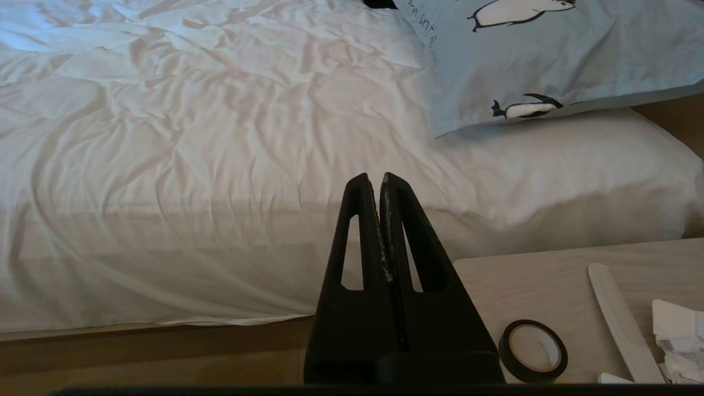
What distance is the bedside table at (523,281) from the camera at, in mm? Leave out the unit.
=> 391
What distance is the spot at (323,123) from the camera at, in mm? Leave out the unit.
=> 490
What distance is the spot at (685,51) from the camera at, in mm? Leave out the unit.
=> 394
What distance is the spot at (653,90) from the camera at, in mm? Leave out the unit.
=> 403
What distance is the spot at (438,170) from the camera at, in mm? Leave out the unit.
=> 443
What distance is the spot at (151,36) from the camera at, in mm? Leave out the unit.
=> 746
